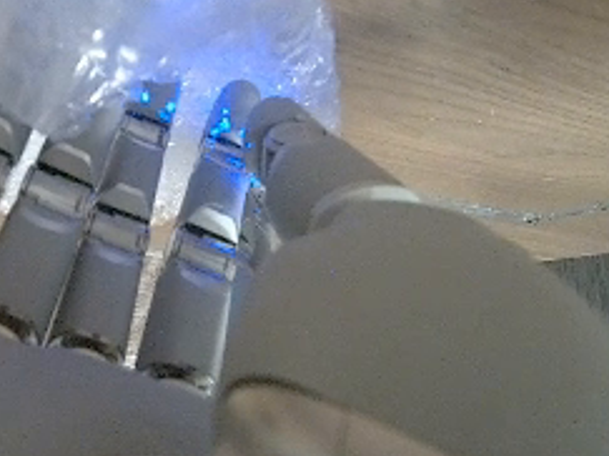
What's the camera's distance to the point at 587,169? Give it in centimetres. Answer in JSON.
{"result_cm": 34.8}
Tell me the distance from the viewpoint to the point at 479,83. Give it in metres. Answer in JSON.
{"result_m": 0.230}
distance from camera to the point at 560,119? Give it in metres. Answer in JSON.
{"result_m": 0.271}
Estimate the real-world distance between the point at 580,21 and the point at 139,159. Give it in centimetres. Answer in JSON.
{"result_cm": 14.2}
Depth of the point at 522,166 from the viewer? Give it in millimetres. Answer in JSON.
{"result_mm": 336}
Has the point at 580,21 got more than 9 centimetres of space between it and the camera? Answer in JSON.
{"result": true}
